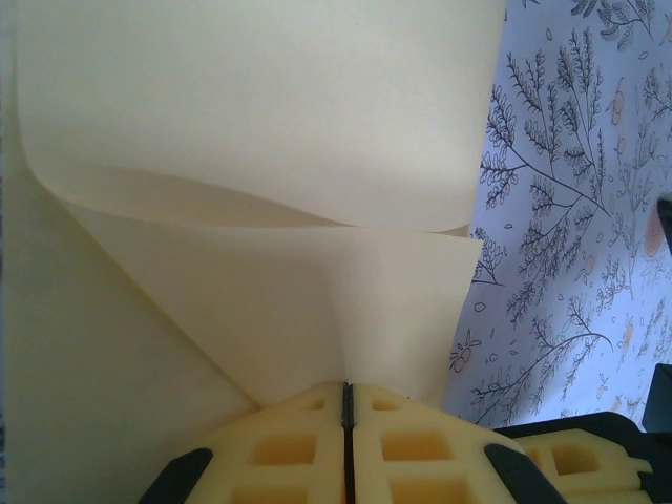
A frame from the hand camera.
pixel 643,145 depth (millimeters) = 199
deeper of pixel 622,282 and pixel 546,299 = pixel 622,282
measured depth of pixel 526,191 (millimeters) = 134
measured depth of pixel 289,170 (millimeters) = 76
